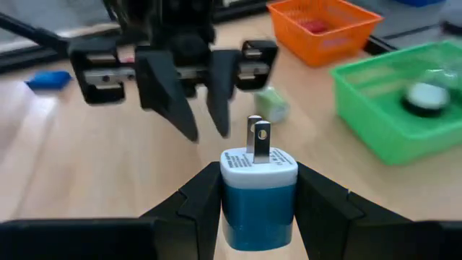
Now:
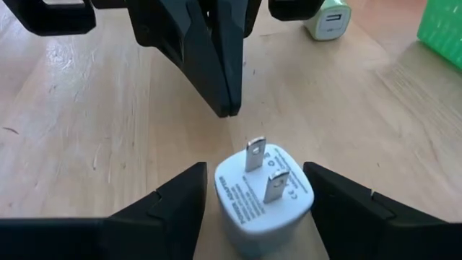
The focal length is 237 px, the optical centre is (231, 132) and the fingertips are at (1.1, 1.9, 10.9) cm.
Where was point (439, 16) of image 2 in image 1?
[350, 96]
